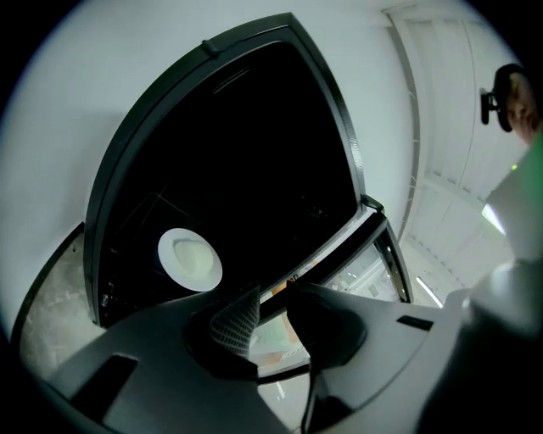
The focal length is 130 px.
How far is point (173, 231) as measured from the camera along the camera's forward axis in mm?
224

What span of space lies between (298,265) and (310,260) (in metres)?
0.029

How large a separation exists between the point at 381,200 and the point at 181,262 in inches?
68.29

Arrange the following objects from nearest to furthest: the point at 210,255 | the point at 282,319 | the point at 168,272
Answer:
the point at 168,272, the point at 210,255, the point at 282,319

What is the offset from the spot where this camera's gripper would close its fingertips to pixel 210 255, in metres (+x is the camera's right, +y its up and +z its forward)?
(-0.142, -0.027, 0.144)

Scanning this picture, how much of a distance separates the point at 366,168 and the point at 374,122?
0.372 meters

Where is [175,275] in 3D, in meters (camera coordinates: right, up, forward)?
(-0.167, -0.099, 0.177)

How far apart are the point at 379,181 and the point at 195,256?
1506mm

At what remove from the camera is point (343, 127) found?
0.143m

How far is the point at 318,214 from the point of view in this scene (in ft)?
0.953

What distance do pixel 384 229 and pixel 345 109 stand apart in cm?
23.8

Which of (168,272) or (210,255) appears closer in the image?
(168,272)

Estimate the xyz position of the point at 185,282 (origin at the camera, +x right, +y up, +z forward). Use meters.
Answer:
(-0.155, -0.114, 0.186)

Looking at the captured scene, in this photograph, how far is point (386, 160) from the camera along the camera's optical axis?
2.993 feet

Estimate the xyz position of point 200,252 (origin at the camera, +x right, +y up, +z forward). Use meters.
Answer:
(-0.148, -0.069, 0.237)

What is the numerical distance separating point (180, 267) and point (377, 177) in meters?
1.479

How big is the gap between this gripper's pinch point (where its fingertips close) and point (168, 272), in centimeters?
19.7

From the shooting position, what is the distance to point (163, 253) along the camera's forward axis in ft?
0.590

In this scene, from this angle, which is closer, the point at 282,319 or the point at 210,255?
the point at 210,255

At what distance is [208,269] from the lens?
24.0cm

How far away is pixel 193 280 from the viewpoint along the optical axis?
20.0 centimetres

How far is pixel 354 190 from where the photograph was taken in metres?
0.220

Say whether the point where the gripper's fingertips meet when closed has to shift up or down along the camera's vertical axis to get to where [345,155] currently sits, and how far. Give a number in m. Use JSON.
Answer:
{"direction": "up", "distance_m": 0.150}

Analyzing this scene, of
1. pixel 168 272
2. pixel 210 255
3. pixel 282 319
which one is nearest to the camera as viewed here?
pixel 168 272

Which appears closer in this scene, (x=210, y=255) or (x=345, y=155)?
(x=345, y=155)

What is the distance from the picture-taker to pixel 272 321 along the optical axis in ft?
1.325
